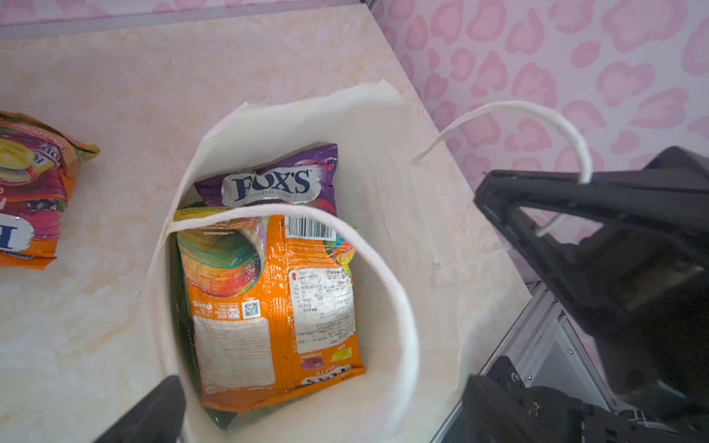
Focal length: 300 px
**What depth does the camera see pixel (149, 9) at?**
Roughly 40.3 cm.

**From this vantage point, how far off is pixel (177, 80)?**
Roughly 38.4 cm.

**Is the camera closer to pixel (554, 284) than to pixel (508, 29)?**
Yes.

**From the camera's point of view, is pixel (20, 149) more than 20 cm away?**
Yes.

**distance from pixel (508, 29) to pixel (618, 314)?**
Roughly 59.5 cm.

